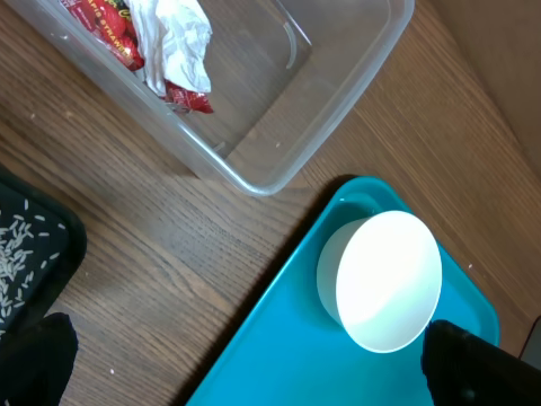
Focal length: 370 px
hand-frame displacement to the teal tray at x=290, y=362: Right 3.6cm; down 19.6cm; forward 15.8cm
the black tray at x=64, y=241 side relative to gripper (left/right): Left
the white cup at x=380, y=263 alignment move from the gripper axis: Right 12.2cm; down 12.9cm
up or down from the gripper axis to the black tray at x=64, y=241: Down
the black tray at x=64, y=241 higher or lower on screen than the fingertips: Higher
